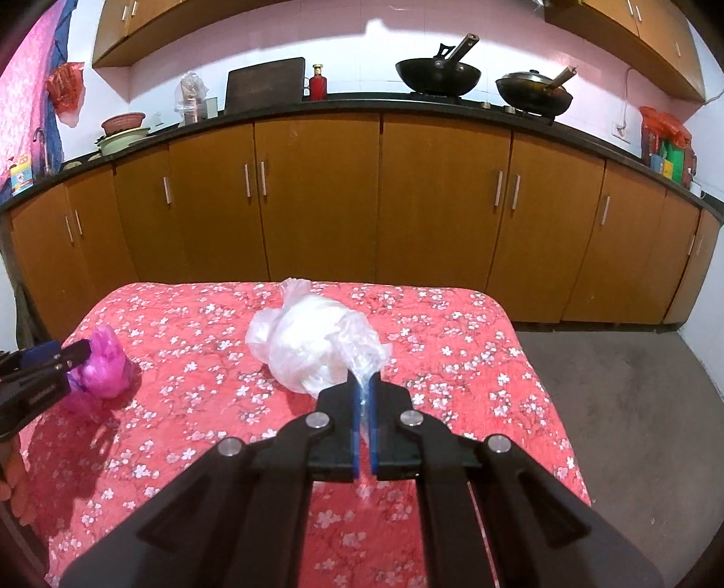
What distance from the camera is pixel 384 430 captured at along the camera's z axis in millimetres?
79

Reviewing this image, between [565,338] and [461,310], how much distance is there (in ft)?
3.366

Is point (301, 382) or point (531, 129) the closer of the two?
point (301, 382)

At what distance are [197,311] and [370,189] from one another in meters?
0.636

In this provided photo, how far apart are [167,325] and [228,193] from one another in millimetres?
717

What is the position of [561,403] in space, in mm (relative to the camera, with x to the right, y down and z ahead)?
(649, 357, 703)

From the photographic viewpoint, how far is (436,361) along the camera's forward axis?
0.744 feet

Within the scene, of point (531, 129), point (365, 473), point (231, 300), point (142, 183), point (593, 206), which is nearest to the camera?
point (365, 473)

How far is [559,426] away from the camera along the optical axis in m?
0.161

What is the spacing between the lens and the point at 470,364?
0.221m

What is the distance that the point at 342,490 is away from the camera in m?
0.137

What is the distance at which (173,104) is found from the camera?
111.7cm

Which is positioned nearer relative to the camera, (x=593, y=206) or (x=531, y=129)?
(x=531, y=129)

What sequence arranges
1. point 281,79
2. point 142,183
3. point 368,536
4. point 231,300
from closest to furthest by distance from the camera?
point 368,536
point 231,300
point 142,183
point 281,79

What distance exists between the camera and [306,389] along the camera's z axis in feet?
0.464

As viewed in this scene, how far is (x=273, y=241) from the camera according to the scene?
0.906 m

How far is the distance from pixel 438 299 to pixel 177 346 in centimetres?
27.8

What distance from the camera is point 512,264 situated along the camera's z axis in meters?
0.853

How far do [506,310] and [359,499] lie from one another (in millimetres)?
985

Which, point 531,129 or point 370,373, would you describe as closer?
point 370,373

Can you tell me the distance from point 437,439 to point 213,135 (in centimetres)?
99.4

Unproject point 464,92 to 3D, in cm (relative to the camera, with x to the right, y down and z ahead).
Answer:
(37.9, -74.2, 79.8)

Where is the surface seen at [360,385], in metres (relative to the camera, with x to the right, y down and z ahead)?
(-0.001, 0.036, 0.107)
